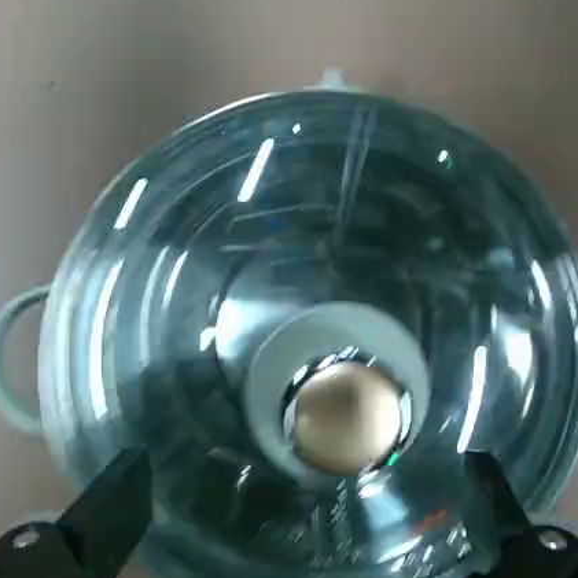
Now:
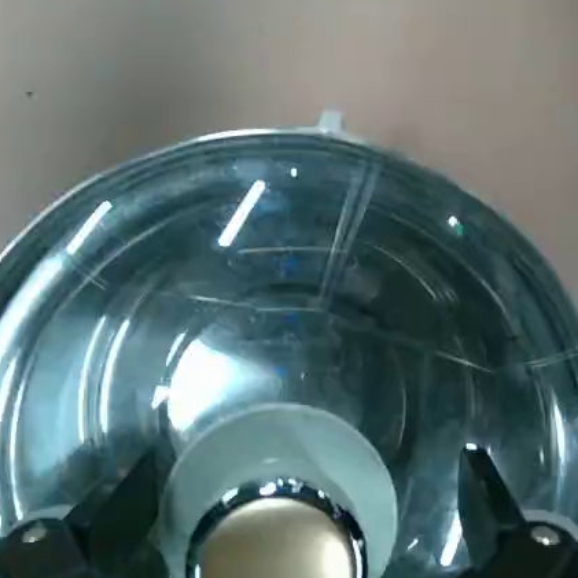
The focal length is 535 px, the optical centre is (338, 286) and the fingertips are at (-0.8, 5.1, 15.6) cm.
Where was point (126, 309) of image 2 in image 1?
[172, 264]
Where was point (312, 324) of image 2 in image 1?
[331, 258]
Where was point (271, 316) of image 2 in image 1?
[295, 255]
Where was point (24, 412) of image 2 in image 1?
[111, 346]
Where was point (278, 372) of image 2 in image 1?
[307, 300]
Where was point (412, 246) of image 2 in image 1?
[411, 177]
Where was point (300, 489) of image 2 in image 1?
[354, 354]
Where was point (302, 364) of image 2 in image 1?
[327, 293]
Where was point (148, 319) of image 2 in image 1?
[192, 270]
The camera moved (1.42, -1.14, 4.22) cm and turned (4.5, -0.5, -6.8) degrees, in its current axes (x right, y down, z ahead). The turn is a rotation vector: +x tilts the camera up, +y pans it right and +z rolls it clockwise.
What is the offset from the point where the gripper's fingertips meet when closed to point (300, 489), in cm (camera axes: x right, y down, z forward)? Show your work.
Same point in image 1: (354, 354)
Lens distortion: small
Corrected for the turn = (354, 354) rotated by (-4.5, 0.5, 6.8) degrees = (348, 399)
Shift in y = 399 - 489 = -90 px
Pixels from centre = 399 - 286 = 113 px
Depth = (focal length × move down - pixels from centre × move ahead) / shift = (535 × (-1.14) - 113 × 4.22) / (-90) = (-609.9 - 476.86) / (-90) = -1086.76 / (-90) = 12.1 cm
Right of the camera = (x - centre x) × depth / focal length = (300 - 338) × 12.1 / 535 = -0.9 cm
Down from the camera = (y - centre y) × depth / focal length = (489 - 286) × 12.1 / 535 = 4.6 cm
Offset = (right, down, depth) - fingertips = (-0.9, 4.6, 12.1) - (-0.8, 5.1, 15.6) = (-0.1, -0.5, -3.5) cm
Between the fingers? maybe
